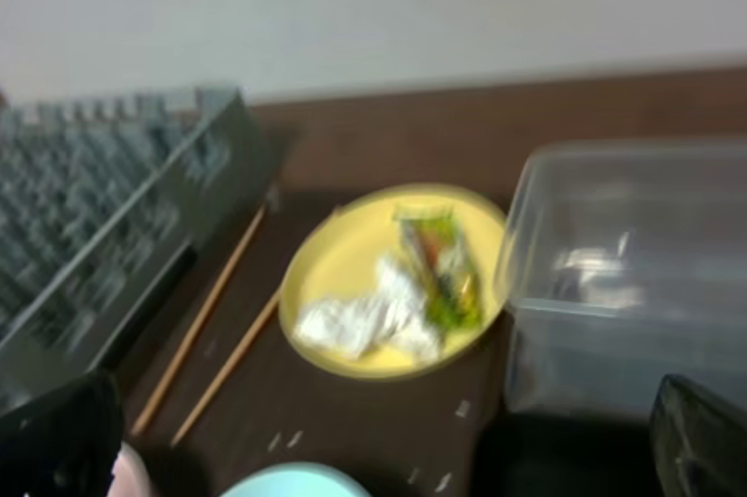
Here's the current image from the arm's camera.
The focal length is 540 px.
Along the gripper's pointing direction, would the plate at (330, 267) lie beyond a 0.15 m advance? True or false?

True

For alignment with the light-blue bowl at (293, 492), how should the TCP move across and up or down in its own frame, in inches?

1.9 in left and 7.3 in down

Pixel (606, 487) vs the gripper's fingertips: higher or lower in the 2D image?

Lower

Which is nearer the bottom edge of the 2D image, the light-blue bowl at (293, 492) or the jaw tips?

The light-blue bowl at (293, 492)

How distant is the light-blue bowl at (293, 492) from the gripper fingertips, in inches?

Around 9.2 in

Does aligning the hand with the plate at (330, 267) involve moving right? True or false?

False

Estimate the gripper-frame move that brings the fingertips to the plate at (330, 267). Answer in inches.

1.7 in left, 6.1 in down and 13.0 in forward

